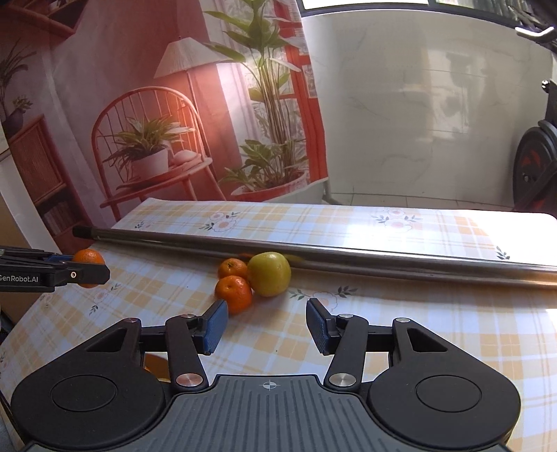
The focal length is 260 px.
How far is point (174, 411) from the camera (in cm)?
4.6
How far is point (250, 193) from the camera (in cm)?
105.5
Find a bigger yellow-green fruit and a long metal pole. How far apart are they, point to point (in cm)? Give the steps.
Bigger yellow-green fruit: pixel (269, 272), depth ≈ 25.4 cm
Long metal pole: pixel (383, 264), depth ≈ 24.5 cm
Gap across the image ≈ 11.5 cm
Depth gap = 25.4 - 24.5 = 0.9 cm
Total distance = √(gap across the image² + depth gap²) = √(11.5² + 0.9²) = 11.5 cm
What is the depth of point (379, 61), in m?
0.88
